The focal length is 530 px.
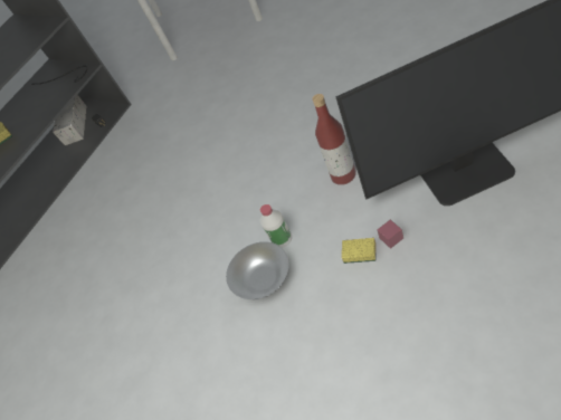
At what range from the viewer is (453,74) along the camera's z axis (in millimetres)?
1176

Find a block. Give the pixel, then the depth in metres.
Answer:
(390, 234), 1.341 metres

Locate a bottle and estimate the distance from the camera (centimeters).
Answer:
[333,144], 141.9 centimeters

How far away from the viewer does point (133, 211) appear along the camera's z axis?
5.729 feet

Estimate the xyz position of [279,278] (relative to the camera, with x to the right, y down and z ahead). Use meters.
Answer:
(-0.001, 0.182, 1.408)

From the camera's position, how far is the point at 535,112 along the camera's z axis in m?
1.347

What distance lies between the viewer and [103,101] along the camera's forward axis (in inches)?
85.38

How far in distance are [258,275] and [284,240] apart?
0.117 metres

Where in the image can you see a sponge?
(359, 250)

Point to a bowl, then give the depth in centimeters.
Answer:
(257, 270), 145.1 centimeters

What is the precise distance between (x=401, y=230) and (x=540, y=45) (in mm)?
532

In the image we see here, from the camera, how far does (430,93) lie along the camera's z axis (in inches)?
47.10

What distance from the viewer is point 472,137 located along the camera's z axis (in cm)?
134.5

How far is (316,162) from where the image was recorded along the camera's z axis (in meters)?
1.631

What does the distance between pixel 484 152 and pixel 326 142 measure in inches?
17.34

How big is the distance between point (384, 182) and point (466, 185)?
228 millimetres

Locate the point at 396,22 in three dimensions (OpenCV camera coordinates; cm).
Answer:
(41.7, -67.3, 192.4)

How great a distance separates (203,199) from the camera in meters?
1.683
